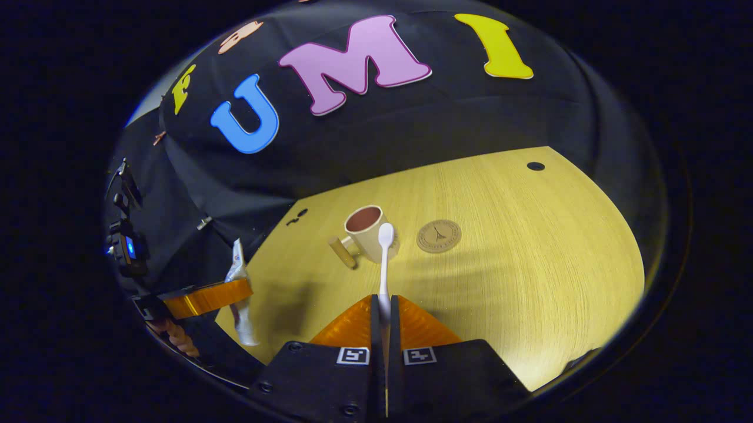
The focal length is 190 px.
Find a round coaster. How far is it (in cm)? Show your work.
Location: (437, 238)
Endpoints: (417, 236), (460, 236)
Size in the image = 460 − 417 = 43 px
True size ≈ 8.7 cm
Depth = focal length × true size / size in the image = 190 × 8.7 / 43 = 38.4 cm
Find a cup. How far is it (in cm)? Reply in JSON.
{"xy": [365, 221], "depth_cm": 37.1}
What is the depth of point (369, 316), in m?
0.104
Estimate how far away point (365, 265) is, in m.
0.386
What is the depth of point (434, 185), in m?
0.510
